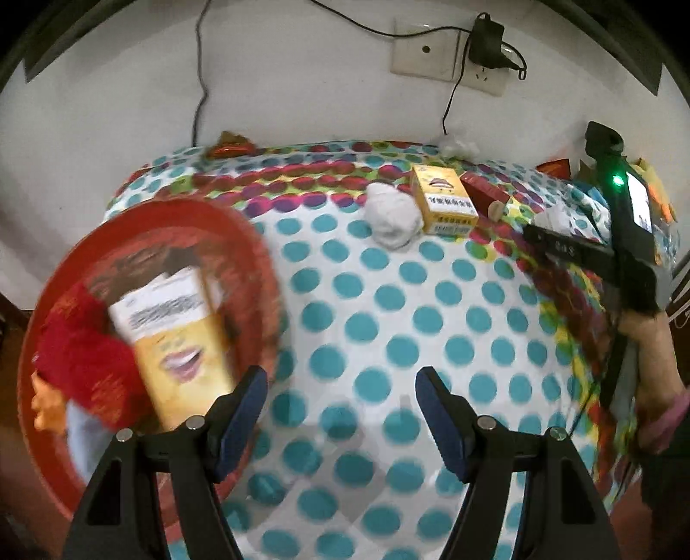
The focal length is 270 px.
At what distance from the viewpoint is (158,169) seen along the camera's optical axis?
27.8cm

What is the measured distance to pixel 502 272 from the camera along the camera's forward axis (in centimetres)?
22.0

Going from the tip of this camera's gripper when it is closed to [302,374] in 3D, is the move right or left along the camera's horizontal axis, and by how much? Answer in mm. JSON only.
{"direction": "left", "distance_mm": 25}

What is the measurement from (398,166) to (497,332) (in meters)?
0.234

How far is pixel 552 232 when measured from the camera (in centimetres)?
18.4

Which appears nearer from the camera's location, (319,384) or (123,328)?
(123,328)

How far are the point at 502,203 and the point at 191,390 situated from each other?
0.320 m

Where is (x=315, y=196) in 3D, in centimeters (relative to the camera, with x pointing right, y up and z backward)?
(-2.6, 10.9, -26.8)

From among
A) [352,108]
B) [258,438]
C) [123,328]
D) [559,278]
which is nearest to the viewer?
[123,328]

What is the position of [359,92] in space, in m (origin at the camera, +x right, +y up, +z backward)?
(0.025, 0.275, -0.276)

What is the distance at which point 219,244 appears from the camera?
231mm

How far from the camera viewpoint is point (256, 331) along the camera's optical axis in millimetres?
185

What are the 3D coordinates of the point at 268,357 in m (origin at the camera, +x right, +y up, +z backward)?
(-0.039, -0.032, -0.136)

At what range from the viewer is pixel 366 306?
7.87 inches

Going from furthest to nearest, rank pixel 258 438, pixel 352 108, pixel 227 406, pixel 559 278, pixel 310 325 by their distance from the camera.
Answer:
pixel 352 108 → pixel 559 278 → pixel 310 325 → pixel 258 438 → pixel 227 406

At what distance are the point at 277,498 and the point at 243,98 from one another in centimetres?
43.4

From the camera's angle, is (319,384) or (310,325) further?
(310,325)

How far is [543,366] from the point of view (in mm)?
169

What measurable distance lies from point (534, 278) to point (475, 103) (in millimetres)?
270

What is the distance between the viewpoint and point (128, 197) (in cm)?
25.2

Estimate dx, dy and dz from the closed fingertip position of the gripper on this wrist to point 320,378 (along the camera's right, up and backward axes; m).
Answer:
(-0.013, -0.019, -0.040)

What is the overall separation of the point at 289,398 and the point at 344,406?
0.036m

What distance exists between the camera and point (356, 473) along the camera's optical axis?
13.7 cm

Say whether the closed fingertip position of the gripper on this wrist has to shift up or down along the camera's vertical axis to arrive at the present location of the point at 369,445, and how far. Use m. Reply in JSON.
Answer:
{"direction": "down", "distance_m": 0.058}

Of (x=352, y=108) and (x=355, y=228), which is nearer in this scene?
(x=355, y=228)

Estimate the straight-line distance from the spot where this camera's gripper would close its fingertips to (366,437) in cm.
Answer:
5.9

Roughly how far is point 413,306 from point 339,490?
0.470 feet
